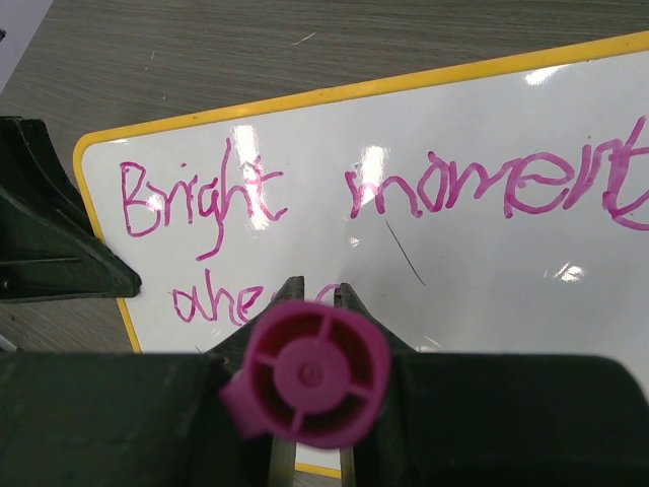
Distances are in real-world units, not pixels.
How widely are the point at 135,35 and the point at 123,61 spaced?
0.035 metres

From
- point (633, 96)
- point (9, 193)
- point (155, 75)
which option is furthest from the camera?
point (155, 75)

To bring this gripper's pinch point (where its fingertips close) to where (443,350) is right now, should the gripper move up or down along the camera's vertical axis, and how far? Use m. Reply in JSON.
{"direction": "down", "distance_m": 0.031}

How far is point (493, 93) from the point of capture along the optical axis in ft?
0.462

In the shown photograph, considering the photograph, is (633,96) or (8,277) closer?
(633,96)

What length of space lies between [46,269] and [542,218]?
25.6 cm

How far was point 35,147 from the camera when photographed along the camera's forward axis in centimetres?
23.4

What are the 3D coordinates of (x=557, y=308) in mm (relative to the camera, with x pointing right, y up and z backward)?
(92, -26, -157)

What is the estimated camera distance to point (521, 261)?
0.156 meters

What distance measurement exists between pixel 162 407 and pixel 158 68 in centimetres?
46.8

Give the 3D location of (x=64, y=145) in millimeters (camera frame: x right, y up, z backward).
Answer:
(-294, 110, -442)

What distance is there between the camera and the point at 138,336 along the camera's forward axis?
0.814ft

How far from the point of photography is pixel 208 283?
0.214 metres

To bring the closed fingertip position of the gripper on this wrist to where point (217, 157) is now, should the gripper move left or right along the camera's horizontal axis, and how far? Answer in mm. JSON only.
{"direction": "left", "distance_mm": 48}

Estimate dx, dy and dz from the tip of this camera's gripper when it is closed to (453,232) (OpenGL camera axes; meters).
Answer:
(0.055, 0.022, -0.012)

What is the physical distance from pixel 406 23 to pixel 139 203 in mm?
259

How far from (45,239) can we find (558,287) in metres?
0.257

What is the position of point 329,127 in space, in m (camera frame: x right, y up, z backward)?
(0.001, 0.048, -0.164)

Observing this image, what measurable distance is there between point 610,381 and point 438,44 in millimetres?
333

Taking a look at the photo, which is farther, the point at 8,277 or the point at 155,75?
the point at 155,75

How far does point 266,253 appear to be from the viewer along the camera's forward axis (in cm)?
19.5

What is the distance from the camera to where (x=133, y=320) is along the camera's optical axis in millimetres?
244

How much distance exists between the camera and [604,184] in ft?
0.455

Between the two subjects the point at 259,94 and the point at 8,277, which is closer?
the point at 8,277

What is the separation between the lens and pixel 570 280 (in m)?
0.152

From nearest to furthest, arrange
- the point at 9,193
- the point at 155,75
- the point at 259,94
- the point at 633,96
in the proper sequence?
the point at 633,96 → the point at 9,193 → the point at 259,94 → the point at 155,75

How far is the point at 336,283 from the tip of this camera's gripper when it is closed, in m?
0.039
